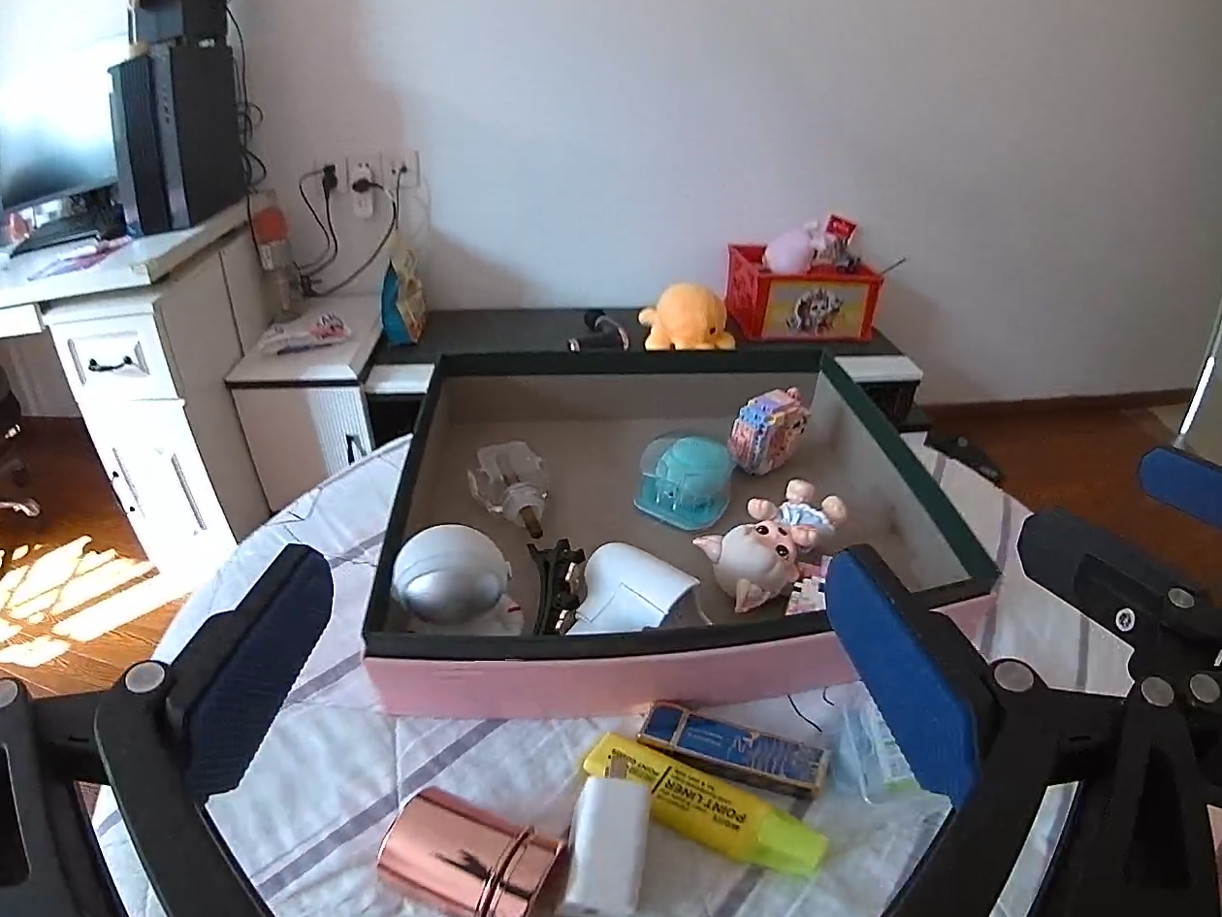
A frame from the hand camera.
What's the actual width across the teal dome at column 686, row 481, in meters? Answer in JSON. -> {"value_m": 0.051}
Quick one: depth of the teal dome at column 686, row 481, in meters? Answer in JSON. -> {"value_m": 0.324}
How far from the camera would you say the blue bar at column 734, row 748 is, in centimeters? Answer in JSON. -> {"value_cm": 19.9}
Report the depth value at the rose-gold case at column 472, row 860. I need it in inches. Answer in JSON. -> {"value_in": 5.4}
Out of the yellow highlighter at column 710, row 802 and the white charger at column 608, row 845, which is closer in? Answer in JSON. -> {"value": "white charger"}
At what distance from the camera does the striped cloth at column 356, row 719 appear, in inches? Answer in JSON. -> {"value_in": 8.5}
